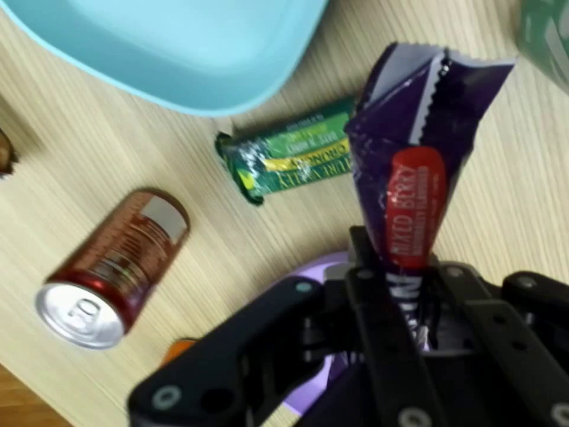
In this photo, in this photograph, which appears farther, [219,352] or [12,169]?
[12,169]

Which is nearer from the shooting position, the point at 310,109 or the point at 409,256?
the point at 409,256

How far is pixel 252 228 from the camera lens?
0.331 m

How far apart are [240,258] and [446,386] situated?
276mm

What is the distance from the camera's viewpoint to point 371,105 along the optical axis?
0.381ft

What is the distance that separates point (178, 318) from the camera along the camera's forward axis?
0.409 meters

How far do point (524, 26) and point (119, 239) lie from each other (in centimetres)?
25.5

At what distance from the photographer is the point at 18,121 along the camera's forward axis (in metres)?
0.321

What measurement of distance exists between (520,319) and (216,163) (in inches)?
9.47

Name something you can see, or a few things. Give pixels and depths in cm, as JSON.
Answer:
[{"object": "green bar", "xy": [303, 149], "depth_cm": 25.9}]

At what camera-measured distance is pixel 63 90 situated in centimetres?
29.9

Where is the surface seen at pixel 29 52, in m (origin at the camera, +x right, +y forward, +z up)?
(-0.164, 0.288, 0.104)

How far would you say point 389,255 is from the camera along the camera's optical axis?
0.133 m

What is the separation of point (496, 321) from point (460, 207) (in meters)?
0.203

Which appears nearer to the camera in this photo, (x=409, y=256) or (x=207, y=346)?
(x=207, y=346)

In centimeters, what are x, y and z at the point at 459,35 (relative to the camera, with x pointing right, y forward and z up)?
(9.4, 22.7, 9.6)

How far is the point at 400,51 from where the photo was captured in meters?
0.113

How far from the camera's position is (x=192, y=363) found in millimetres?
92
